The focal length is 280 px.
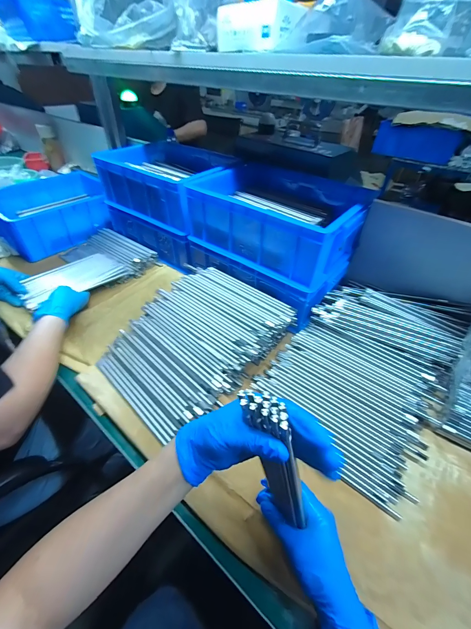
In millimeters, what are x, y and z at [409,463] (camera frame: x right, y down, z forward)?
(261, 223, 413)

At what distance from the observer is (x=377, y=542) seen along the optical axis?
1.136 feet

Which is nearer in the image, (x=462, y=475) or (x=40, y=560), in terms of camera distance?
(x=40, y=560)

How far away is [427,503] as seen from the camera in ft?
1.235

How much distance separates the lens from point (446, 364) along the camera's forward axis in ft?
1.683

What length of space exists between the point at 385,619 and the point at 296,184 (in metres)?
0.753

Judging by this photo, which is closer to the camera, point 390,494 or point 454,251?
point 390,494

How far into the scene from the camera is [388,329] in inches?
22.73

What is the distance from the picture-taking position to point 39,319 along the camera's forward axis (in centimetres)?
52.8

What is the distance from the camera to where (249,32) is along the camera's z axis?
19.15 inches

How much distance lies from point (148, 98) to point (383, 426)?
1885mm

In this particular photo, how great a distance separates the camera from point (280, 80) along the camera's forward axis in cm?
47.0

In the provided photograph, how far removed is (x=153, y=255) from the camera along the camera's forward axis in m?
0.792

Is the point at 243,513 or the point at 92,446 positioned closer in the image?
the point at 243,513

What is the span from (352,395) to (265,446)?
0.316m

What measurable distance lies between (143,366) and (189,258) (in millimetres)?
321

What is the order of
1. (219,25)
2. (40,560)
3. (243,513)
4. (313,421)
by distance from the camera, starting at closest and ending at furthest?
(313,421) < (40,560) < (243,513) < (219,25)

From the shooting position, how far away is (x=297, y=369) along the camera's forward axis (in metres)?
0.521

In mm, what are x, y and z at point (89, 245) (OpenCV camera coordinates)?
(-445, -210, 837)

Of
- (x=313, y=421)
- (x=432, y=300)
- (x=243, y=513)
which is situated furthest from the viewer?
(x=432, y=300)

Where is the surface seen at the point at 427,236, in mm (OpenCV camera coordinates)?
(454, -184, 651)

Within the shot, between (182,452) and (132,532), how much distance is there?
0.306ft

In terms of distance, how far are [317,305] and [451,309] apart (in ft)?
0.893
